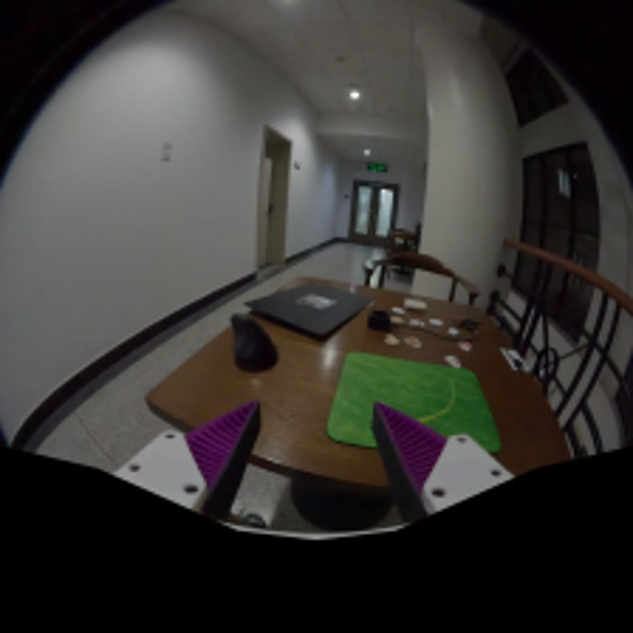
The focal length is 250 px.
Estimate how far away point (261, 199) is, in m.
2.792
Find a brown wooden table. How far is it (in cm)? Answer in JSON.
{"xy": [284, 391], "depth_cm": 34.6}
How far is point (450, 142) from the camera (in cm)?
120.8
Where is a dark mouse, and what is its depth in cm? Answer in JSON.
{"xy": [252, 343], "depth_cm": 38.2}
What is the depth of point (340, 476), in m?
0.223
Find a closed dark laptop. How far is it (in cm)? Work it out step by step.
Position in the image: (306, 309)
Opposite edges: (252, 310), (360, 310)
Size in the image = 360 - 252 = 108 px
True size ≈ 26.3 cm
Distance from the camera = focal length · true size / size in the image = 250 · 26.3 / 108 = 60.9 cm
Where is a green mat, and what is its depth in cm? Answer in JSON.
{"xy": [416, 399], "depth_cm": 34.1}
